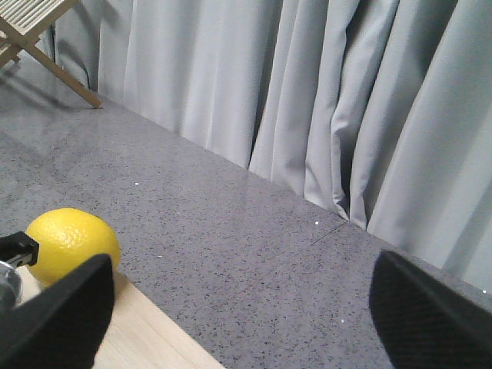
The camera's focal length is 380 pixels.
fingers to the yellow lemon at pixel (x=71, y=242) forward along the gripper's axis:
15.8 cm.
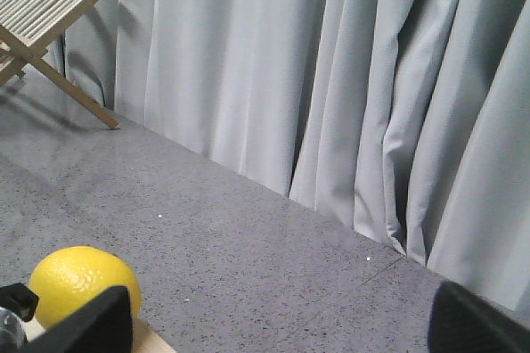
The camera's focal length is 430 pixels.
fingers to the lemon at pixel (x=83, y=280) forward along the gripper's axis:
16.0 cm.
